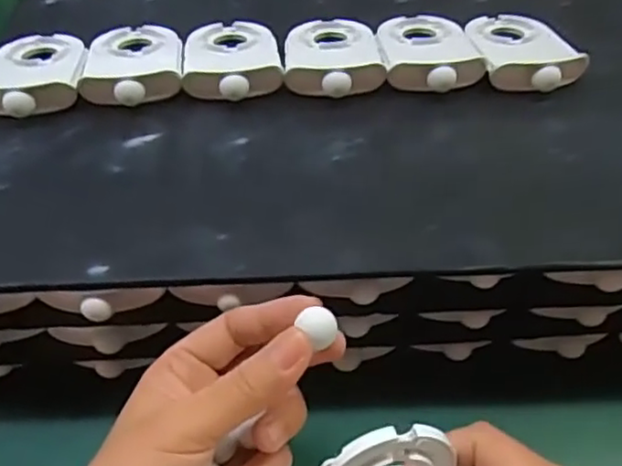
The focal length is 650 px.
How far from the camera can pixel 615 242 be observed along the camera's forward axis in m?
0.308

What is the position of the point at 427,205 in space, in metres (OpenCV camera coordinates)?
(0.057, -0.014, 0.318)

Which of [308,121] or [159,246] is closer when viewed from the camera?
[159,246]

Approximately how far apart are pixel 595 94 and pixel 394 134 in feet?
0.418

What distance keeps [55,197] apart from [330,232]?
0.466 feet

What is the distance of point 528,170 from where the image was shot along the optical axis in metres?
0.339

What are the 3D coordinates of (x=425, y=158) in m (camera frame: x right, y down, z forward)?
(0.061, -0.039, 0.344)

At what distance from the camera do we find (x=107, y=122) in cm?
37.3

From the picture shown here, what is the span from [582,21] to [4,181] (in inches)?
14.73

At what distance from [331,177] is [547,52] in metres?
0.166

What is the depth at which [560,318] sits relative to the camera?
13.14 inches

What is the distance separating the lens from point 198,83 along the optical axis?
0.381 meters

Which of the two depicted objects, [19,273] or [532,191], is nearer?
[19,273]

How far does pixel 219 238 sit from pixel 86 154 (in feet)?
0.338

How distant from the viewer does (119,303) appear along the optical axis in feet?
0.992

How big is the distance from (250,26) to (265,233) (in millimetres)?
184

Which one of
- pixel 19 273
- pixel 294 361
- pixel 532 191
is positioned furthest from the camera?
pixel 532 191

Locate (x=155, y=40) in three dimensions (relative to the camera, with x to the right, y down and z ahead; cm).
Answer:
(-10.1, -12.5, 42.2)

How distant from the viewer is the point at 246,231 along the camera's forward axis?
311 mm

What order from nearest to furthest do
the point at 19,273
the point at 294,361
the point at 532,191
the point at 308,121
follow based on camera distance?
1. the point at 294,361
2. the point at 19,273
3. the point at 532,191
4. the point at 308,121

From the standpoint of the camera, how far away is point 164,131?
1.201 feet

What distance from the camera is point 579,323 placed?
13.08 inches

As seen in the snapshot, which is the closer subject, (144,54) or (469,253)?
(469,253)
